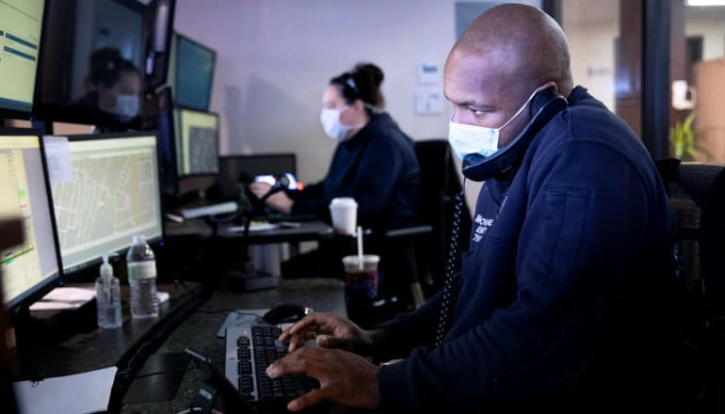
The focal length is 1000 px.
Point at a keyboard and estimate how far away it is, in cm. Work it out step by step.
Position in the image: (256, 362)
Edge pixels: (227, 327), (290, 400)
Apparent span = sqrt((290 - 227)**2 + (400 - 327)**2) = 96 px
Physical span ~ 16.2 cm
Distance from the camera = focal length * physical span / apparent span = 1000 * 16.2 / 96 = 168.8 cm
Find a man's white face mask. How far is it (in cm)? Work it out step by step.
Position in the image: (480, 134)
Edge pixels: (453, 149), (550, 86)
Apparent span = sqrt((550 - 453)**2 + (149 - 86)**2) = 116 px
Physical span ~ 20.0 cm
Distance from the camera = focal length * physical span / apparent span = 1000 * 20.0 / 116 = 172.4 cm
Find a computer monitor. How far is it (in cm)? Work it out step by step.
Position in the image: (106, 197)
Edge pixels: (69, 274), (136, 133)
Apparent span = sqrt((136 - 69)**2 + (274 - 133)**2) = 156 px
Physical span ~ 32.9 cm
Distance from the camera = focal length * physical span / apparent span = 1000 * 32.9 / 156 = 210.9 cm
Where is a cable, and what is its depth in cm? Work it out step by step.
Position in the image: (451, 271)
Edge pixels: (440, 344), (464, 181)
Apparent span = sqrt((464 - 440)**2 + (344 - 181)**2) = 165 px
Physical span ~ 30.5 cm
Distance from the camera = focal length * physical span / apparent span = 1000 * 30.5 / 165 = 184.8 cm
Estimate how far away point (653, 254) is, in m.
1.531
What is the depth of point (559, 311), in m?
1.457
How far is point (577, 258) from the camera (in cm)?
144.7
